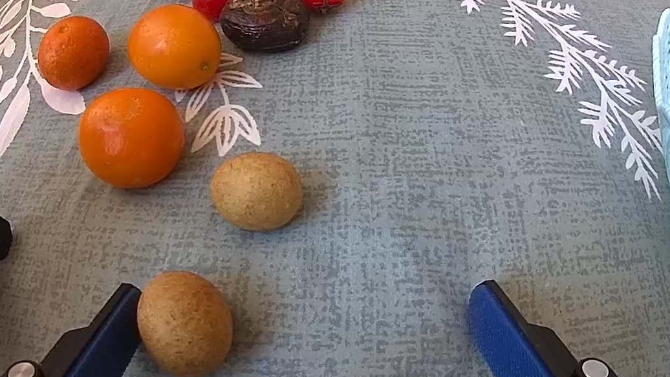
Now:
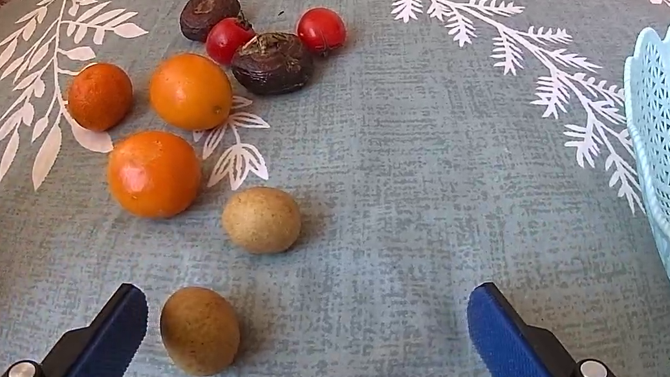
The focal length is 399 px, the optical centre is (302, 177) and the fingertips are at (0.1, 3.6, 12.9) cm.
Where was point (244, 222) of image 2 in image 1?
[237, 193]
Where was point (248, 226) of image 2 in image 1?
[242, 198]
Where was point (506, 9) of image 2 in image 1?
out of view
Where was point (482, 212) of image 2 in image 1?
[498, 190]
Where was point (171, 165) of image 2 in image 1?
[149, 126]
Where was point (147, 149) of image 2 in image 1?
[124, 107]
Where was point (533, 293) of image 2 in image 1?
[553, 281]
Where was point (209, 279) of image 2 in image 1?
[193, 259]
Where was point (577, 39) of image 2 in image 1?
[585, 16]
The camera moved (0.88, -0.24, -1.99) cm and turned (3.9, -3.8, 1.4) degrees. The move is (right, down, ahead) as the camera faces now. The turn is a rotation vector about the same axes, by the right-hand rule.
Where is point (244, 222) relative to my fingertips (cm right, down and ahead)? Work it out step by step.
In image 1: (237, 193)
Lens distortion: small
Without the rotation = (237, 193) rotated by (-3.9, 3.8, -1.4) degrees = (264, 221)
Shift in x = 264 − 244 = 20 px
Pixels from centre = 264 − 302 = -38 px
Depth = (focal length × move right − pixels from centre × move ahead) / shift = (399 × 0.88 − (-38) × (-1.99)) / 20 = (351.12 − 75.62) / 20 = 275.5 / 20 = 13.8 cm
Right of the camera = (x − centre x) × depth / focal length = (244 − 302) × 13.8 / 399 = -2.0 cm
Down from the camera = (y − centre y) × depth / focal length = (222 − 177) × 13.8 / 399 = 1.6 cm
From the fingertips = (right, down, depth) − fingertips = (-2.0, 1.6, 13.8) − (0.1, 3.6, 12.9) = (-2.1, -2.0, 0.9) cm
Between the fingers? maybe
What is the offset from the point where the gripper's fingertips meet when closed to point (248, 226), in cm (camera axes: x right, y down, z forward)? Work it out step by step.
In image 1: (242, 198)
Lens distortion: small
Without the rotation = (242, 198) rotated by (-3.9, 3.8, -1.4) degrees = (269, 226)
Shift in x = 269 − 248 = 21 px
Pixels from centre = 269 − 302 = -33 px
Depth = (focal length × move right − pixels from centre × move ahead) / shift = (399 × 0.88 − (-33) × (-1.99)) / 21 = (351.12 − 65.67) / 21 = 285.45 / 21 = 13.6 cm
Right of the camera = (x − centre x) × depth / focal length = (248 − 302) × 13.6 / 399 = -1.8 cm
Down from the camera = (y − centre y) × depth / focal length = (226 − 177) × 13.6 / 399 = 1.7 cm
From the fingertips = (right, down, depth) − fingertips = (-1.8, 1.7, 13.6) − (0.1, 3.6, 12.9) = (-1.9, -1.9, 0.7) cm
Between the fingers? maybe
